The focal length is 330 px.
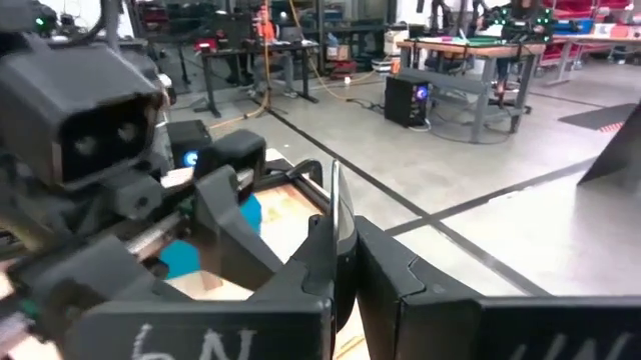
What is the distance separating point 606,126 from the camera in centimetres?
323.8

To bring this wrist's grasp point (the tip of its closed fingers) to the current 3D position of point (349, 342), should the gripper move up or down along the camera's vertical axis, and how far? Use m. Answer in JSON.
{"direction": "down", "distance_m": 0.149}

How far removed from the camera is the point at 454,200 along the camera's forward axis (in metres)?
2.158

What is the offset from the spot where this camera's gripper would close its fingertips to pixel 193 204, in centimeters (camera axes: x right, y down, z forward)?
(-7.5, -0.4, 5.9)

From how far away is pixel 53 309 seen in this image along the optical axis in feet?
0.366

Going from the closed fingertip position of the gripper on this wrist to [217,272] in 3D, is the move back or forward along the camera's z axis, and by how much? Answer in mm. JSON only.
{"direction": "forward", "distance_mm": 68}

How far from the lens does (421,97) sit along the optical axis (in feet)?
11.023

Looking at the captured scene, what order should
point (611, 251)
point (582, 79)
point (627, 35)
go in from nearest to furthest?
point (611, 251) < point (627, 35) < point (582, 79)

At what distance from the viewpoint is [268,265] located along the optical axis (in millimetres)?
152

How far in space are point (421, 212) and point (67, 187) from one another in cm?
207.2

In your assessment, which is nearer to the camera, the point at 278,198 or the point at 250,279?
the point at 250,279

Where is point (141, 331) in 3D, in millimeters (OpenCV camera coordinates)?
(-19, 16, 34)

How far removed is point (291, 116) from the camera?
400.3 centimetres

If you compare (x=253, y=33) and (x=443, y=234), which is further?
(x=253, y=33)

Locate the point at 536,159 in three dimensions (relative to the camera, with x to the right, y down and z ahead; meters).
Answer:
(1.800, -0.145, 2.661)

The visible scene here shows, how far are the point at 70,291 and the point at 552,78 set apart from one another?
633.2cm

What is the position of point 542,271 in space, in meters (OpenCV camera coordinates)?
(1.085, 0.458, 1.558)

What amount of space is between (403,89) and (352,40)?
7.596ft

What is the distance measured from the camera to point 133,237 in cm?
15.7

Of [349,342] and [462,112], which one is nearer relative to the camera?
[349,342]

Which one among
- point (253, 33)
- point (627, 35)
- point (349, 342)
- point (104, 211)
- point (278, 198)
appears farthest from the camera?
point (627, 35)

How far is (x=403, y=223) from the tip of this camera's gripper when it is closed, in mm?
1926

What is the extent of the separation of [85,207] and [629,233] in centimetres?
247.0

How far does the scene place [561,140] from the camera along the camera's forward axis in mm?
2974

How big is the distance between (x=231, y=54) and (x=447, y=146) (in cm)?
246.6

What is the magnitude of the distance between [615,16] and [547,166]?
3.882 m

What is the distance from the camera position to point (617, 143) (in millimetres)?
2107
